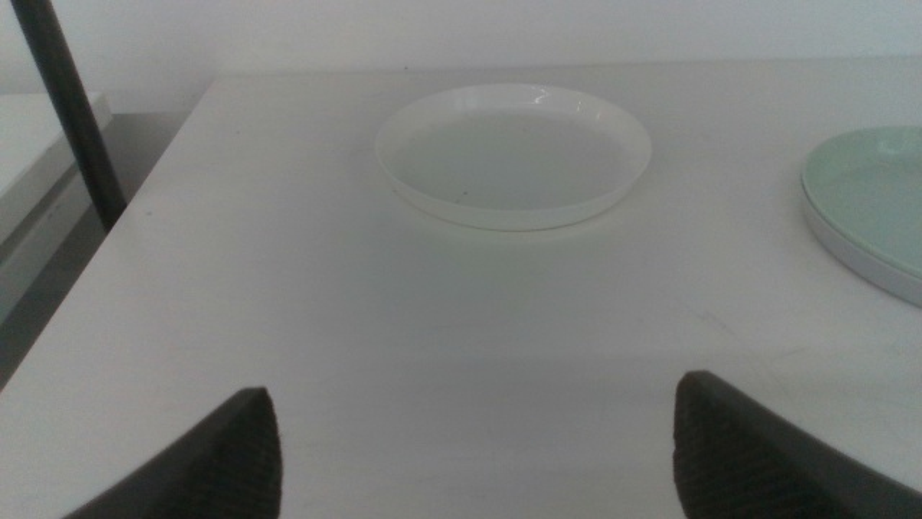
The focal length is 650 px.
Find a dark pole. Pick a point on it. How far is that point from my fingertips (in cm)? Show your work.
Where the fingertips would meet: at (482, 429), depth: about 11.9 cm
Dark pole: at (65, 107), depth: about 37.7 cm
Forward = object depth - fingertip depth = 37.7 - 11.9 = 25.8 cm
Right of the fingertips: about -23.1 cm
Down from the fingertips: about -11.9 cm
Distance = sqrt(forward^2 + right^2 + down^2) = sqrt(25.8^2 + (-23.1)^2 + (-11.9)^2) = 36.6 cm
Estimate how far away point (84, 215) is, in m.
0.517
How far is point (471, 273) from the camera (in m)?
0.359
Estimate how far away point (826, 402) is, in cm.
27.9
